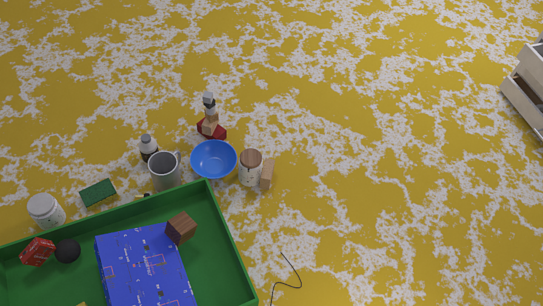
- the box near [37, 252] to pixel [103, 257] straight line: 181 mm
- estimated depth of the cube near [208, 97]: 1300 mm
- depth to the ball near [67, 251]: 1142 mm
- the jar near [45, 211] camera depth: 1161 mm
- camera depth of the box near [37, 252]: 1107 mm
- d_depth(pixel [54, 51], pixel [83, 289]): 505 mm
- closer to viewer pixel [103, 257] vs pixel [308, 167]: pixel [103, 257]
